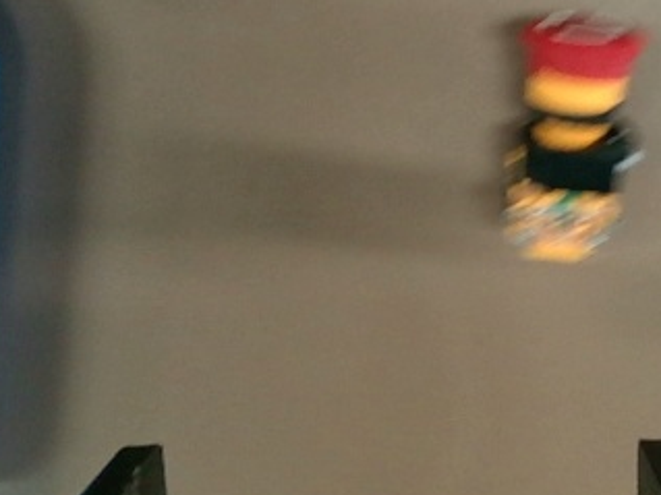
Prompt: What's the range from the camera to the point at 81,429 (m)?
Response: 0.360 meters.

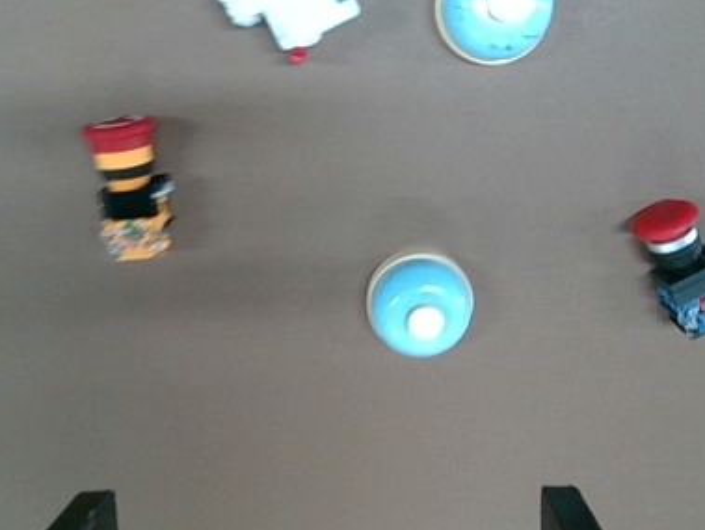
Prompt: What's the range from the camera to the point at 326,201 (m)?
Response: 0.428 meters.

